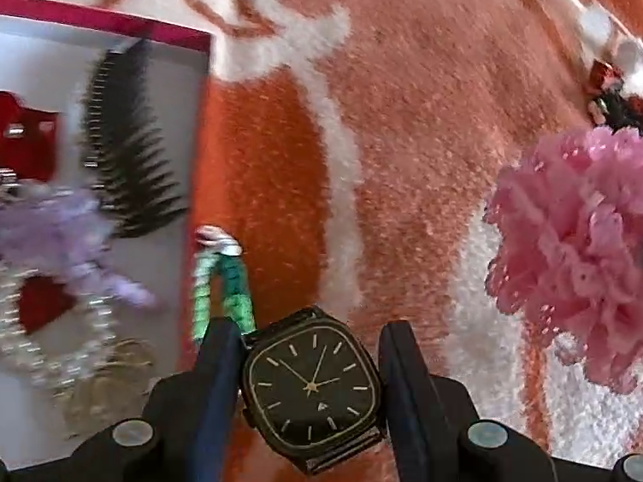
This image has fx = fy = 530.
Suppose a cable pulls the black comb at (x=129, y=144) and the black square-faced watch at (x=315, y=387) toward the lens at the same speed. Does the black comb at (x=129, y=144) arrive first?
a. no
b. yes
a
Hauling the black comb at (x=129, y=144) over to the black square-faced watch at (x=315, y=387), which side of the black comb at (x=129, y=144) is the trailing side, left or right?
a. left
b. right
a
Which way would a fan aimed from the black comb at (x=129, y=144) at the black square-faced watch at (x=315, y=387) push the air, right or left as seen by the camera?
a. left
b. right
b
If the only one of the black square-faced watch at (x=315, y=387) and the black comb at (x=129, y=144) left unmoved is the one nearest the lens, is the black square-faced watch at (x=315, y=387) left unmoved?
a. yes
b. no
a
